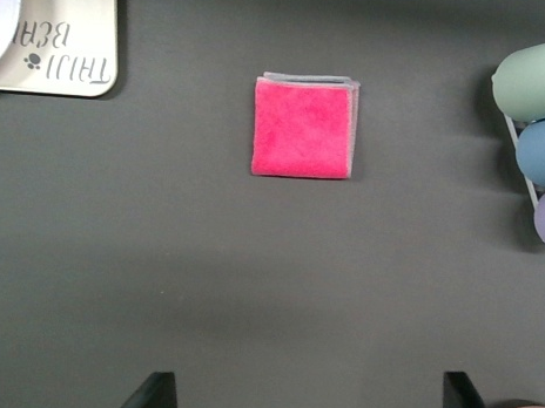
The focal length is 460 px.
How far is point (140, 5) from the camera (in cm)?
54.1
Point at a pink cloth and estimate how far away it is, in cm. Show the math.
Pixel: (305, 114)
Endpoints: (302, 177), (307, 76)
Apparent span = sqrt((307 - 302)^2 + (177 - 76)^2) = 101 px
Actual span ≈ 12.0 cm
Depth = focal length * actual span / apparent span = 460 * 12.0 / 101 = 54.7 cm
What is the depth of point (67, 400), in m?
0.630
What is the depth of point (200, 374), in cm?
62.1
